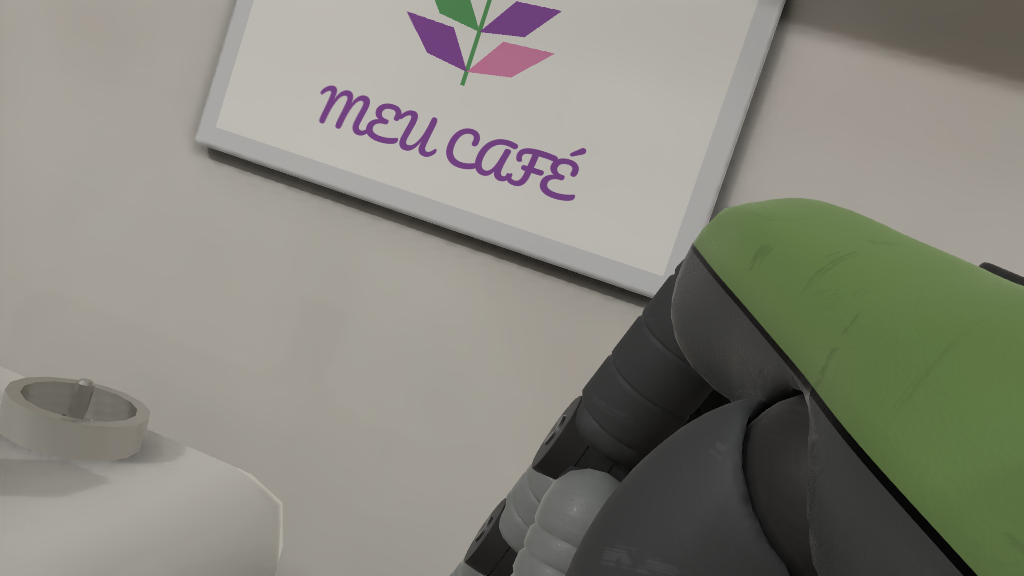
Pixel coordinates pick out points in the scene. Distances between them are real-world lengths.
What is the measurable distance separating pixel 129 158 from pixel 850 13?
1.323 ft

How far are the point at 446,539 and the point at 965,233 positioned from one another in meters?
0.30

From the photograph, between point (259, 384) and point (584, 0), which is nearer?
point (584, 0)

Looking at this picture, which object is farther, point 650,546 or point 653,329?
point 653,329

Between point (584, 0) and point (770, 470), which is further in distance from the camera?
point (584, 0)

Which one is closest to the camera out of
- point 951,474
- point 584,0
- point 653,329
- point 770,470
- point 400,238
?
point 951,474

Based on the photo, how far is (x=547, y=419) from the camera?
46.3 centimetres

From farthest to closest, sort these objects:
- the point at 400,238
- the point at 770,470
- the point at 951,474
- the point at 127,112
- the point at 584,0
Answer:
1. the point at 127,112
2. the point at 400,238
3. the point at 584,0
4. the point at 770,470
5. the point at 951,474

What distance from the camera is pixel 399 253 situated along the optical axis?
0.48m

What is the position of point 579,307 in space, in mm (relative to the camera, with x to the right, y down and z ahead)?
(35, 10, 459)

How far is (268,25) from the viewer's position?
48.5cm

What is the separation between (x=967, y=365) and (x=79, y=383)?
18.7 cm

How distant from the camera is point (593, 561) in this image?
96mm

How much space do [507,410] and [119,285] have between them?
0.24m

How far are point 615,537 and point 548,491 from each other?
0.05 m

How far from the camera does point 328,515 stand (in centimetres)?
49.1

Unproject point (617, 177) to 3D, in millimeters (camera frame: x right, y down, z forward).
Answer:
(53, -55, 442)

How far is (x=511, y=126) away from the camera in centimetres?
45.4

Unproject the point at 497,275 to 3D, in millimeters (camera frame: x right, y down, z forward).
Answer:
(-8, -7, 469)

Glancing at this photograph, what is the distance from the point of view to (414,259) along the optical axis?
479 millimetres

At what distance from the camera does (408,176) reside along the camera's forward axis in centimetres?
46.7

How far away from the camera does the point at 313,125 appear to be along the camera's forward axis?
0.48 meters

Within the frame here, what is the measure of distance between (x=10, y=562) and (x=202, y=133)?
0.38 meters
